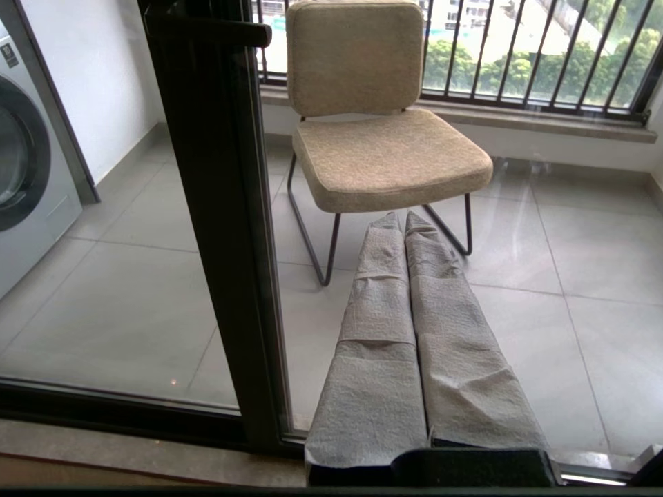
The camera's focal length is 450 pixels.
**Camera distance of pixel (637, 457), in feet? Number only.**
3.6

**Camera distance of pixel (582, 295), in feet? Number only.**
5.2

**Camera distance of pixel (615, 451), in feet? Number only.**
3.8

**Camera distance of pixel (541, 189), in feet? Number only.**
6.7

